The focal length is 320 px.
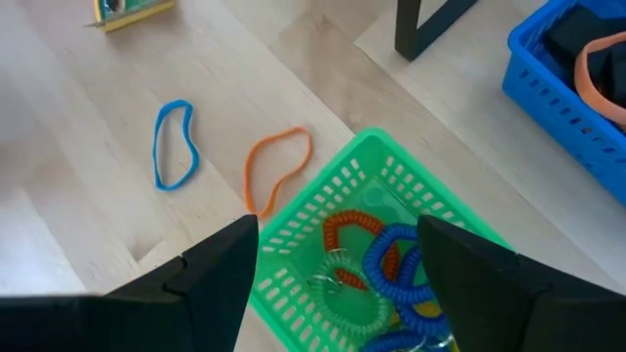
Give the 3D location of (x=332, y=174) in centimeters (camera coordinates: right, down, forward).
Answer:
(1.0, -0.1, 16.9)

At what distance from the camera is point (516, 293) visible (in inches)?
2.49

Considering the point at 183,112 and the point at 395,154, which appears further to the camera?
the point at 183,112

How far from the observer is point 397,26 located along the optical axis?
19.7 centimetres

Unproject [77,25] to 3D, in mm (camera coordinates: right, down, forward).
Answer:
(-215, -138, 288)

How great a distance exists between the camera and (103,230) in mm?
253

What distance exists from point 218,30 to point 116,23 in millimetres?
96

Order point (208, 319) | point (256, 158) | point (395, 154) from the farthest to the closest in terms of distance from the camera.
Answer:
point (256, 158), point (395, 154), point (208, 319)

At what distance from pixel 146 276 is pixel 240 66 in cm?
21.8

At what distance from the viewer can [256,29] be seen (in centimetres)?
25.3

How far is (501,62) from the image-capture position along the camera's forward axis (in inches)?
8.44

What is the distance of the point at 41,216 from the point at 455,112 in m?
0.338

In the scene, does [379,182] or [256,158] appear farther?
[256,158]

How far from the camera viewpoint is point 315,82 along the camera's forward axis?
237mm

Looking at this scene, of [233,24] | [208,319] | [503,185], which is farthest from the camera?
[233,24]

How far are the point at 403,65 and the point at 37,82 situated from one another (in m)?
0.321

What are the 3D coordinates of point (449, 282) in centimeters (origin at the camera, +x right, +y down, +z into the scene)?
(3.8, 2.9, 8.7)

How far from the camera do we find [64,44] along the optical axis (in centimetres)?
28.8

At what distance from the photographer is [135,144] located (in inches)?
10.17

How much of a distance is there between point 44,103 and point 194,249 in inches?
12.09

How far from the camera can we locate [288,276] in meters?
0.208

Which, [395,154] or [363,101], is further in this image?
[363,101]

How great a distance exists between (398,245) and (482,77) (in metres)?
0.127
